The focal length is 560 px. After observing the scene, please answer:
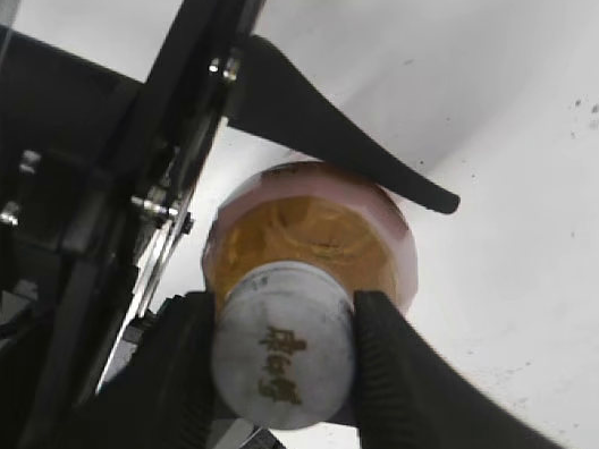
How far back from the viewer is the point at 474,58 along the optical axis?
0.966 ft

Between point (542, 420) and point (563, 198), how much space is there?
5.06 inches

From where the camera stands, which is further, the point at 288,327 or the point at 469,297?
the point at 469,297

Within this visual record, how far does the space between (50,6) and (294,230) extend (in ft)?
0.854

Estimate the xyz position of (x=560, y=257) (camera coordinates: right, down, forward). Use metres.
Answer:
(0.143, 0.018, 0.309)

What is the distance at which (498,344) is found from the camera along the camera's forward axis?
321 mm

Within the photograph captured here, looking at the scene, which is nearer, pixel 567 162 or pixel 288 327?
pixel 288 327

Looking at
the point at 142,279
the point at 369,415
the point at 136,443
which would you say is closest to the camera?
the point at 136,443

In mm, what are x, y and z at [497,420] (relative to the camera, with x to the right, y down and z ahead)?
(26, 26, 74)

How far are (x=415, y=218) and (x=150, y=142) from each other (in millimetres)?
213

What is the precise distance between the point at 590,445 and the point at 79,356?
30.3cm

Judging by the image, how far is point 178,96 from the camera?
13.2cm

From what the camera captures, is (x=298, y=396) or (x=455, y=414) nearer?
(x=455, y=414)

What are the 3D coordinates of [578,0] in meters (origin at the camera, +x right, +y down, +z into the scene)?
(0.141, -0.113, 0.284)

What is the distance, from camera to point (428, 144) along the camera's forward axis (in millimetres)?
305

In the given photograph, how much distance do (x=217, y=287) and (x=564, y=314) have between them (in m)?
0.248

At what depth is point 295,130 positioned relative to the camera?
138 millimetres

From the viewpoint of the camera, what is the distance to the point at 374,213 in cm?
14.1

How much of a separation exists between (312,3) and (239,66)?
0.186 metres

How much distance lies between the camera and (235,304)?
104 millimetres

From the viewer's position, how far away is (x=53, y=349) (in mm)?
137

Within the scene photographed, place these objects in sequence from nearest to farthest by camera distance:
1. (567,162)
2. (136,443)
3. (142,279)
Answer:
(136,443) → (142,279) → (567,162)

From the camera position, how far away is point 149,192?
124 millimetres
